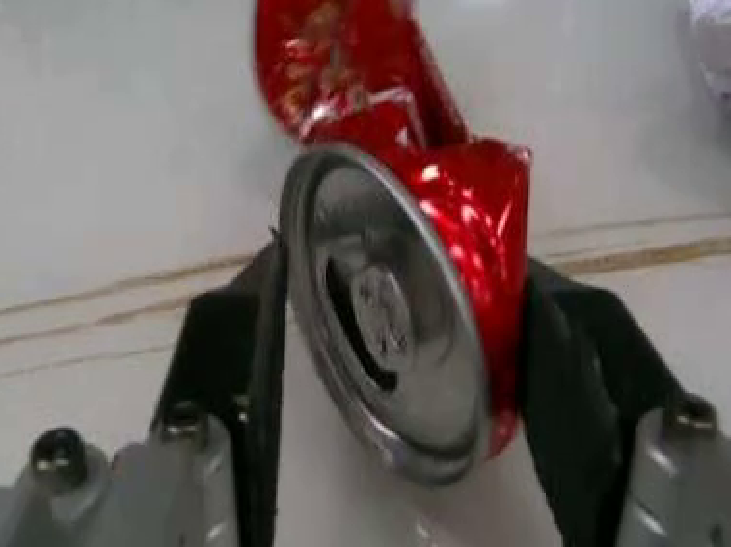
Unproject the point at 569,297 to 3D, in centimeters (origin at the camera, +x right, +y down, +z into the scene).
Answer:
(3.4, 0.3, 10.7)

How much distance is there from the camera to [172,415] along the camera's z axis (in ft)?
0.283

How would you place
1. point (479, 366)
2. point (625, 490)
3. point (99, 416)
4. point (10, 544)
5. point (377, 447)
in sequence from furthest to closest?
point (99, 416) > point (377, 447) > point (479, 366) > point (625, 490) > point (10, 544)

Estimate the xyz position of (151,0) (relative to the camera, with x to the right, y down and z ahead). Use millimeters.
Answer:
(-103, -98, 295)

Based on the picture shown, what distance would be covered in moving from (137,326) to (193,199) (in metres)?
0.042

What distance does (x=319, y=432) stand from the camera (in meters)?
0.141

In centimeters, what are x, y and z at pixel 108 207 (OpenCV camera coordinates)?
(-8.6, -1.7, 20.4)

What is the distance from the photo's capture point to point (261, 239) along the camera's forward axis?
0.182 metres

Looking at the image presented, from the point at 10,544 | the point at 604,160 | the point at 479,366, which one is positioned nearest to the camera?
the point at 10,544

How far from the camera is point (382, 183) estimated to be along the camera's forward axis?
116 millimetres

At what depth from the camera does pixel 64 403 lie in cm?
15.8

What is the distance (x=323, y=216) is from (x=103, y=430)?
0.070 meters

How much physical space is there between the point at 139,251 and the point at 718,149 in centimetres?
16.5

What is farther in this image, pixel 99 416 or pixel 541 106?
pixel 541 106

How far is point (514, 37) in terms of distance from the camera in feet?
0.724

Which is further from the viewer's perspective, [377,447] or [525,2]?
[525,2]

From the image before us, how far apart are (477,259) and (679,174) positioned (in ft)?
0.289

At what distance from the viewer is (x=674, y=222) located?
0.525ft

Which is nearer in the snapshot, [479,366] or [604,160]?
[479,366]

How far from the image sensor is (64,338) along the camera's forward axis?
0.172 meters

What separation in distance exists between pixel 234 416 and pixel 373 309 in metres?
0.044

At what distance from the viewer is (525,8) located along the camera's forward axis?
230 mm

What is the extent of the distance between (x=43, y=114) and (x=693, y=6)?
0.788 ft
